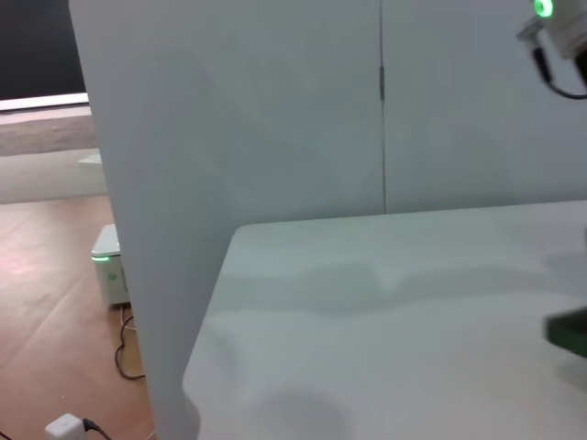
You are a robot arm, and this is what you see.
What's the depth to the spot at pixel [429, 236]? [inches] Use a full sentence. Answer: The distance between the lens and the spot at pixel [429, 236] is 26.5 in.
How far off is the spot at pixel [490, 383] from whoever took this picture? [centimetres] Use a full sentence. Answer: The estimated depth of the spot at pixel [490, 383] from the camera is 40.8 cm.
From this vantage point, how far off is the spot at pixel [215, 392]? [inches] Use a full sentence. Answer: Seen from the camera, the spot at pixel [215, 392] lies at a depth of 16.1 in.
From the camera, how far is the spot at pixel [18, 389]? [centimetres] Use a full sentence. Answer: The spot at pixel [18, 389] is at a depth of 174.6 cm.
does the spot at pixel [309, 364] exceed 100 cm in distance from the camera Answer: Nope.
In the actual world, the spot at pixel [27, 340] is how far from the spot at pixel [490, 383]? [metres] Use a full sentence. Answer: From the spot at pixel [27, 340] to the spot at pixel [490, 383] it is 1.976 m.
